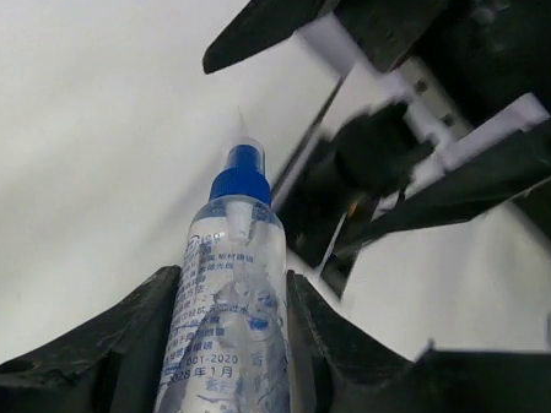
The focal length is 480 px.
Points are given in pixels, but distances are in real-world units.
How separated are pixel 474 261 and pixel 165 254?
0.524 meters

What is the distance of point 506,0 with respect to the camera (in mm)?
185

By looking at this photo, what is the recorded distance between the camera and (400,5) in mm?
214

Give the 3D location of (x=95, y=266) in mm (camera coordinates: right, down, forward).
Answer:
(-150, 50, 392)

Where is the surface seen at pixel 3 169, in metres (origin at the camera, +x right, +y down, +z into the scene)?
(-0.225, -0.031, 0.386)

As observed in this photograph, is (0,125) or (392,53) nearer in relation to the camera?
(392,53)

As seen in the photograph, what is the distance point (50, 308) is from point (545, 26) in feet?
1.145

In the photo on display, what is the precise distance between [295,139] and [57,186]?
1.071ft

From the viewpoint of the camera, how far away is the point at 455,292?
2.268 ft

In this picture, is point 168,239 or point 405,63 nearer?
point 405,63

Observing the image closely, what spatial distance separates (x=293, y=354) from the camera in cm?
10.4

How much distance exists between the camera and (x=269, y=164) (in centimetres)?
58.6

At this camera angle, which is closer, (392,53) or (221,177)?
(221,177)

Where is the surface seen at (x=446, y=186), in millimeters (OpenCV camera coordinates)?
(61, -7, 177)

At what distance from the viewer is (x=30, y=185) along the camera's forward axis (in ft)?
1.286

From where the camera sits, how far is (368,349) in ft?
0.277

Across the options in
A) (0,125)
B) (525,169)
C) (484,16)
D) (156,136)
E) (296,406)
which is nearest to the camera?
(296,406)

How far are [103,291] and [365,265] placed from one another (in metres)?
0.331

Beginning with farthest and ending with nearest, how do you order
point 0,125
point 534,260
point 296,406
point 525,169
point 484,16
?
point 534,260
point 0,125
point 484,16
point 525,169
point 296,406

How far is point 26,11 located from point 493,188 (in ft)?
1.614

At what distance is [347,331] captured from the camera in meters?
0.094

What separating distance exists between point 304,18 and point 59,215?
0.277 metres

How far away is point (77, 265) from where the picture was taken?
1.256 feet
